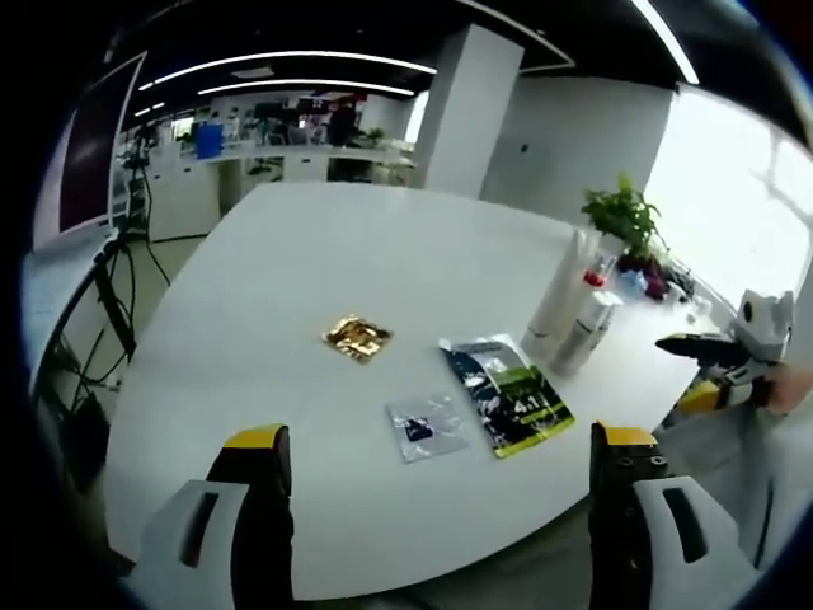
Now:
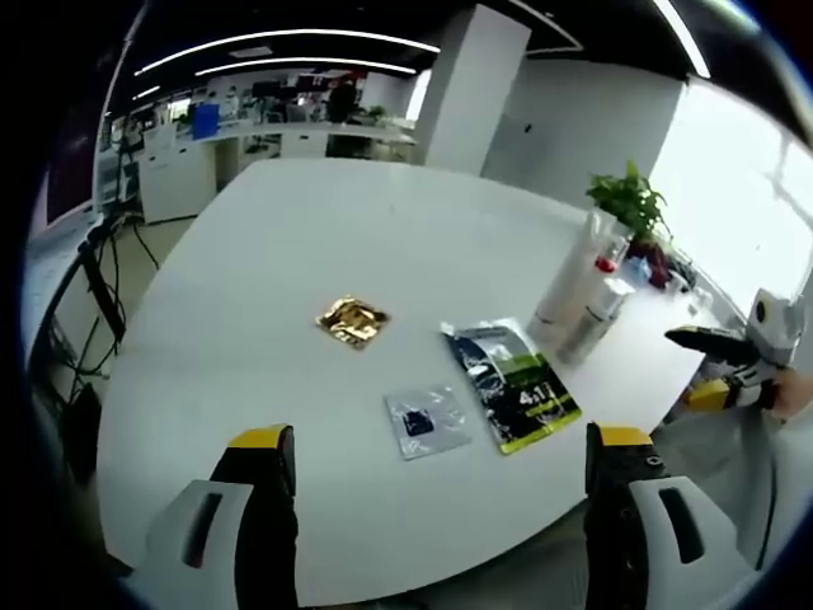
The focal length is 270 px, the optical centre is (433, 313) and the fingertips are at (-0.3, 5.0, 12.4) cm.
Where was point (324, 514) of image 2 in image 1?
[326, 515]
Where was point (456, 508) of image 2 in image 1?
[454, 508]
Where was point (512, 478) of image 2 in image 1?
[508, 481]
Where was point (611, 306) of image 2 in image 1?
[600, 318]
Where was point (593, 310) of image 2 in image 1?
[583, 322]
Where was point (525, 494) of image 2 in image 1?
[520, 496]
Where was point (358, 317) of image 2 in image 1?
[362, 334]
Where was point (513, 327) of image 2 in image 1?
[508, 342]
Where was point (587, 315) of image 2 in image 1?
[577, 327]
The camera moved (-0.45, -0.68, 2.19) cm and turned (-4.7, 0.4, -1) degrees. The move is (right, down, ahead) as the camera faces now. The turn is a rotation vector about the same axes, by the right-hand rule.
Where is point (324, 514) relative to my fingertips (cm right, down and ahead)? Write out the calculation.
Match in image 1: (326, 515)
Lens distortion: too large to triangulate
Depth by eye ≈ 13.9 cm
Right of the camera ≈ -7.7 cm
Down from the camera ≈ 14.1 cm
From the fingertips = (right, down, depth) - fingertips = (-7.7, 14.1, 13.9) - (-0.3, 5.0, 12.4) = (-7.4, 9.1, 1.5) cm
If I closed now, would that point be between the fingertips? no
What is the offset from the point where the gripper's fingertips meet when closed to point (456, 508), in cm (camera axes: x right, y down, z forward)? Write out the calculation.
Match in image 1: (454, 508)
Lens distortion: large, but it mostly cancels out here
Corrected for the turn = (454, 508) rotated by (4.7, -0.4, 1) degrees = (448, 476)
Disparity in y = 476 - 508 = -32 px
Pixels from centre = 476 - 313 = 163 px
Depth = (focal length · move down - pixels from centre · move ahead) / disparity = (270 · (-0.68) - 163 · 2.19) / (-32) = (-183.6 - 356.97) / (-32) = -540.57 / (-32) = 16.9 cm
Right of the camera ≈ 1.8 cm
Down from the camera ≈ 15.2 cm
From the fingertips = (right, down, depth) - fingertips = (1.8, 15.2, 16.9) - (-0.3, 5.0, 12.4) = (2.1, 10.2, 4.5) cm
If I closed now, would that point be between the fingertips? no
